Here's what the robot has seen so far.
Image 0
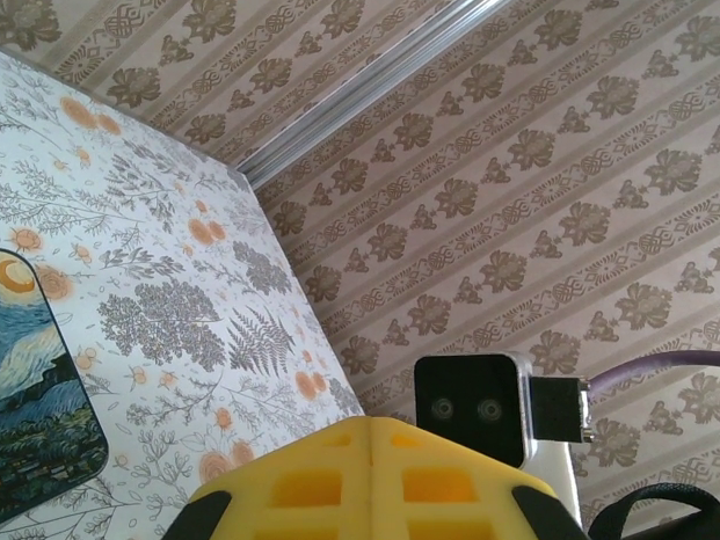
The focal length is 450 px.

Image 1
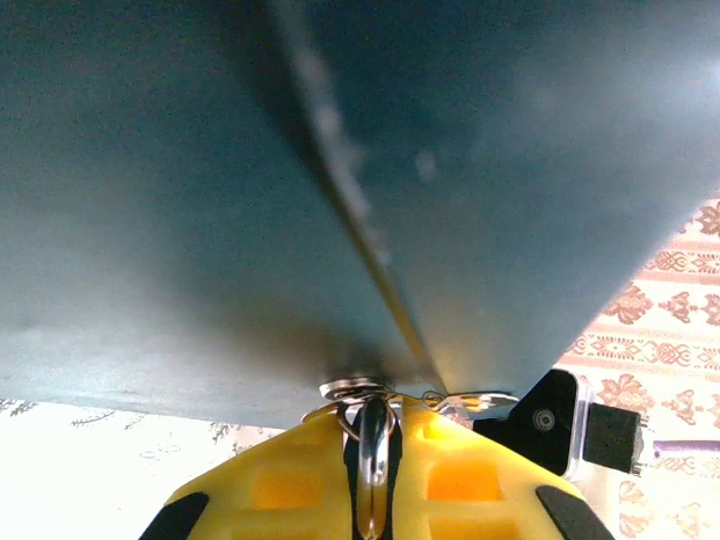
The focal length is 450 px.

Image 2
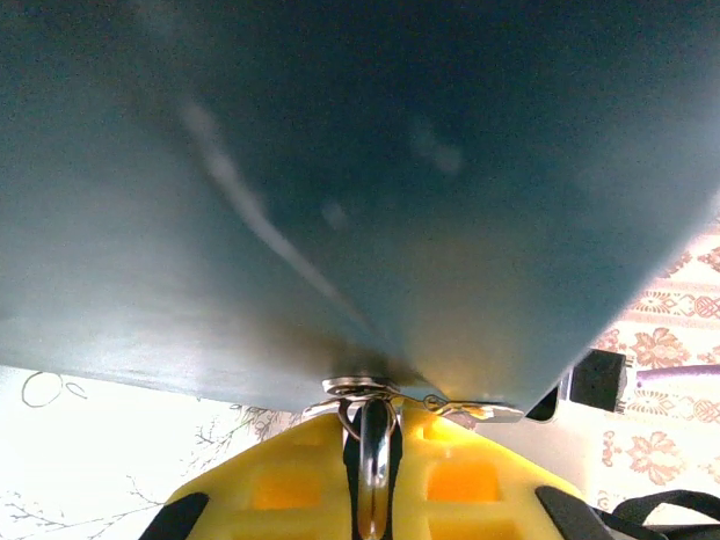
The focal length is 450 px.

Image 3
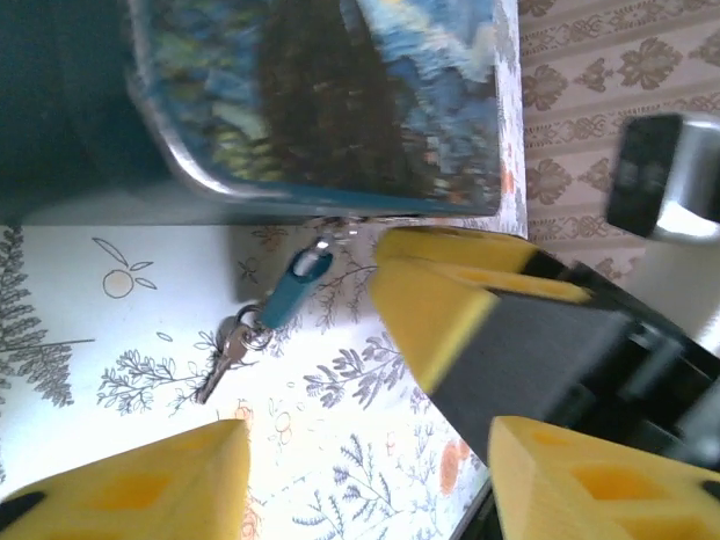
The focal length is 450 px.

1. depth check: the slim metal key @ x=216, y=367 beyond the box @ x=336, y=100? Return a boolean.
True
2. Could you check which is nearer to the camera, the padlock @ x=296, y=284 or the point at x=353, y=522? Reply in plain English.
Closer: the padlock @ x=296, y=284
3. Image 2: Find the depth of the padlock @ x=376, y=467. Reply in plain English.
Around 0.072m.
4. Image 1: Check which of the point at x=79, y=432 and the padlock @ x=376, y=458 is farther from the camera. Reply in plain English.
The point at x=79, y=432 is further.
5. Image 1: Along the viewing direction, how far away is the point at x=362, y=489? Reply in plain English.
About 0.071m.
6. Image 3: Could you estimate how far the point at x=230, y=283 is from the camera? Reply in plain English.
0.159m.
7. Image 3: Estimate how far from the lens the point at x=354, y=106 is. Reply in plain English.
About 0.091m.
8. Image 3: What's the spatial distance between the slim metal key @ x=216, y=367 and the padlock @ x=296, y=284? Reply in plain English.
About 0.039m, straight-line.
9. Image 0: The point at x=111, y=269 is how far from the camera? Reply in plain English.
I'd say 0.404m.
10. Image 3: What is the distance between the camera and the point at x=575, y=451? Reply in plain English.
Its depth is about 0.073m.
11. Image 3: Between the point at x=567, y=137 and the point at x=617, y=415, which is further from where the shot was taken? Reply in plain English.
I'd go with the point at x=567, y=137.
